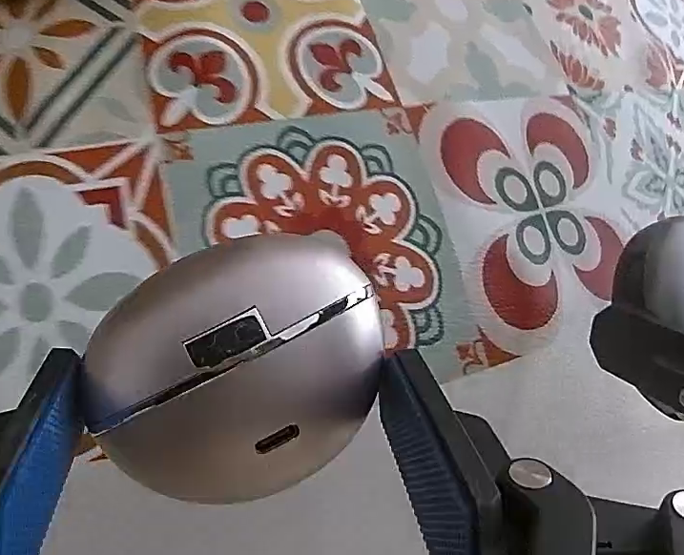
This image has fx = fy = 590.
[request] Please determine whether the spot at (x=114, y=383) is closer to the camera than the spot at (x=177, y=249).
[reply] Yes
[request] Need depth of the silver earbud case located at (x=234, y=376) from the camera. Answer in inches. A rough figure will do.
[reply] 4 inches
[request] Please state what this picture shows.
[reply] The picture shows a rounded, metallic-looking case held between the two fingers of a gripper, with a surface of colorful patterned tiles beyond it.
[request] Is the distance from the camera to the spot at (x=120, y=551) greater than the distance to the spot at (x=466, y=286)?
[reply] No
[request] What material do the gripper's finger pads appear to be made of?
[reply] The finger pads appear to be made of a ridged, rubbery blue material.
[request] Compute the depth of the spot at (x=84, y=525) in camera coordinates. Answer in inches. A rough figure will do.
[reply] 6 inches
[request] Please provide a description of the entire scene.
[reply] A gripper with dark arms and blue pads holds a smooth, egg-shaped case that has a shiny seam and a small charging port. Behind it lies a surface decorated with floral and geometric tile designs in red, orange, green, yellow and white, next to a plain pale area. Part of a dark, rounded device is visible at the right edge.
